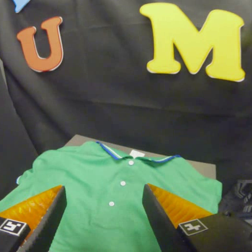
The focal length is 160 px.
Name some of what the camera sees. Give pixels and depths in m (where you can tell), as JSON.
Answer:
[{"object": "grey table", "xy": [202, 168]}, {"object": "green polo shirt", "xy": [103, 202], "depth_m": 0.210}]

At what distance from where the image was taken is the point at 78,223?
176 millimetres

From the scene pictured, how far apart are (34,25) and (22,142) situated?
2.925ft

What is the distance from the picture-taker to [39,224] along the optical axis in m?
0.069

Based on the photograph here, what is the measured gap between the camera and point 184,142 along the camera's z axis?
738 millimetres

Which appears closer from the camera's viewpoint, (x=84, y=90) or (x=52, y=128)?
(x=84, y=90)

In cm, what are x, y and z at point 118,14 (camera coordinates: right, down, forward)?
(-0.8, -49.2, 44.3)

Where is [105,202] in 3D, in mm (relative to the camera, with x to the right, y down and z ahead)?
(-29, 134, 210)

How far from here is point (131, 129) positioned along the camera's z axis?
2.544 ft

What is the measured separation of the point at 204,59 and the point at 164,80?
0.640ft

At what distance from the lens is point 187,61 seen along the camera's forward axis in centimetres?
50.4

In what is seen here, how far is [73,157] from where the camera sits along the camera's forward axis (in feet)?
0.921

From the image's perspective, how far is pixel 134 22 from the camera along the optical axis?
1.500ft

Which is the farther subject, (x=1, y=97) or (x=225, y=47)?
(x=1, y=97)

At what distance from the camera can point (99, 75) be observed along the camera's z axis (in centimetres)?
64.1

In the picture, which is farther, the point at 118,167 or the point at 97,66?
the point at 97,66

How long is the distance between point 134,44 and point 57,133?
0.812 meters

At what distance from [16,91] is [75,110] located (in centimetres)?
45.5
